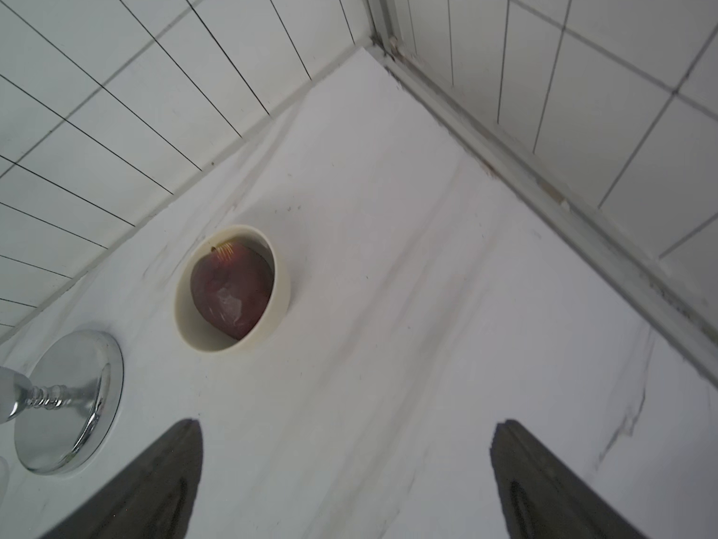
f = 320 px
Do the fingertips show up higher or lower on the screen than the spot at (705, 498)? higher
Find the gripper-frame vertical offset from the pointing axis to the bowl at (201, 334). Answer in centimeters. 10.1 centimeters down
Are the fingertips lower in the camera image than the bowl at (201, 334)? yes
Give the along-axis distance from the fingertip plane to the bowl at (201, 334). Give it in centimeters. ~16.4 centimeters
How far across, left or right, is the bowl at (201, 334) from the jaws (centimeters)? 13.5 centimeters to the left
